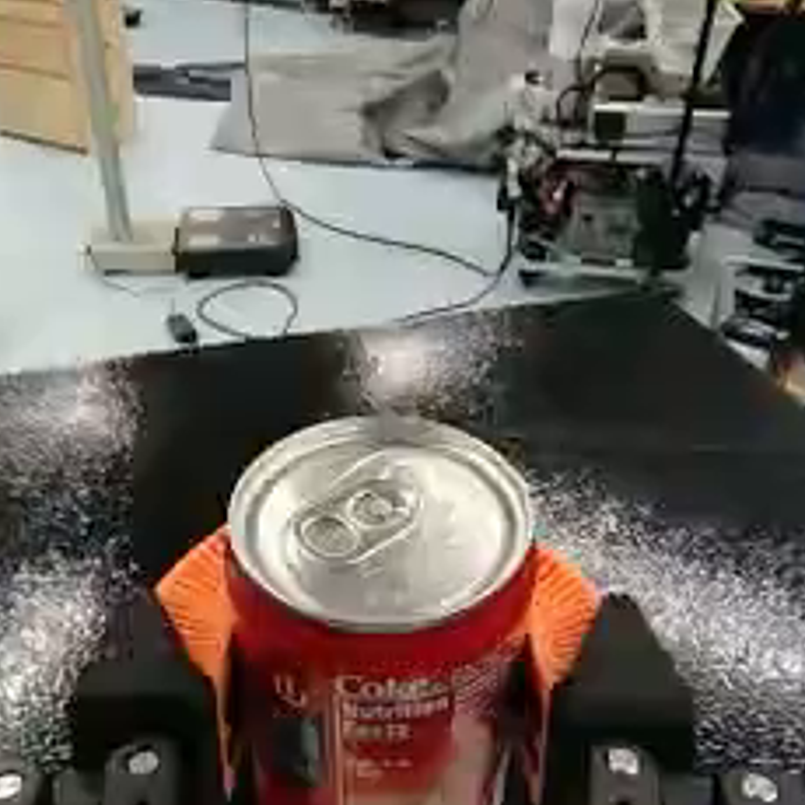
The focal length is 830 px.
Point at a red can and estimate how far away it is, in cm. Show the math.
Position in the image: (376, 530)
Endpoints: (243, 672), (509, 672)
Span in the image = 509 - 243 = 266 px
Real span ≈ 4.9 cm
Depth = focal length * real span / span in the image = 830 * 4.9 / 266 = 15.3 cm
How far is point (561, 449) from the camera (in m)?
0.39
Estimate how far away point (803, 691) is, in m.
0.28
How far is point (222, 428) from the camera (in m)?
0.40
